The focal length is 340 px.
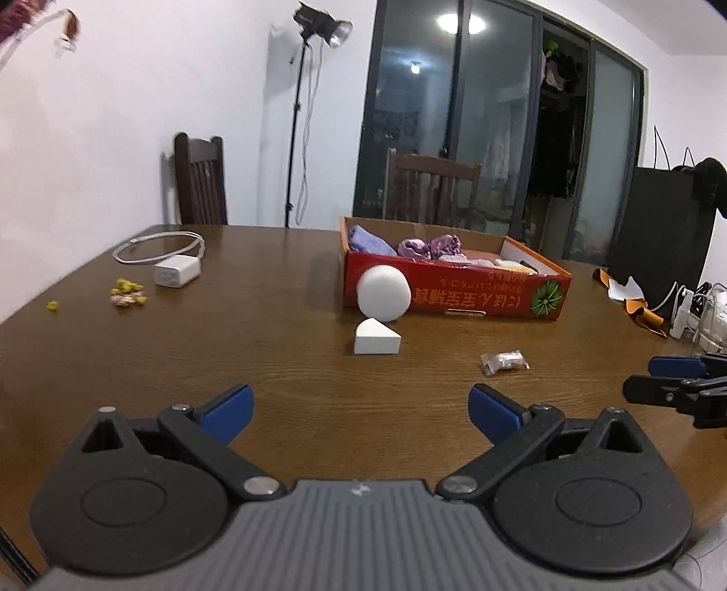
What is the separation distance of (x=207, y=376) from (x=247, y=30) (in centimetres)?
154.3

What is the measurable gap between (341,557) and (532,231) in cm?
395.4

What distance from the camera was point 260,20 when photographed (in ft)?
3.868

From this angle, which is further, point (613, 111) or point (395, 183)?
point (613, 111)

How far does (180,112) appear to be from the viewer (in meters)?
0.736

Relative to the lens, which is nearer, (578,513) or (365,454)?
(578,513)

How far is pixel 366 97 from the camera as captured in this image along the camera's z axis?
5.753 ft

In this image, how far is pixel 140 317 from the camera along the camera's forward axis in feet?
1.103

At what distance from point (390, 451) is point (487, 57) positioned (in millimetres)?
2443

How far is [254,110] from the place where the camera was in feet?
5.021

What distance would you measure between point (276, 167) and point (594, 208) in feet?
7.778

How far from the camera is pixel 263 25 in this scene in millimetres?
1255

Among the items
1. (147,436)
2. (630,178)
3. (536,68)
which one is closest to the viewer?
(147,436)

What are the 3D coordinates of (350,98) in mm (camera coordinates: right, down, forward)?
(-69, -1201, 1719)

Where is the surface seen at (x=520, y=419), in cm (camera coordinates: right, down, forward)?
(4.7, 3.4, 9.1)

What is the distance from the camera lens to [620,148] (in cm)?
193.4

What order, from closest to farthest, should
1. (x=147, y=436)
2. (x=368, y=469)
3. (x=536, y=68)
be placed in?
(x=147, y=436) → (x=368, y=469) → (x=536, y=68)

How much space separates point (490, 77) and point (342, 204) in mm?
1346

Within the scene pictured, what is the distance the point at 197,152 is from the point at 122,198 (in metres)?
0.347

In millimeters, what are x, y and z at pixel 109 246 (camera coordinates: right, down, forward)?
(-517, -120, 546)

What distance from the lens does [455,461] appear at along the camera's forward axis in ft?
0.702

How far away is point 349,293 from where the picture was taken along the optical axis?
40.5 centimetres

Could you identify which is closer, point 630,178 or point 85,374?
point 85,374
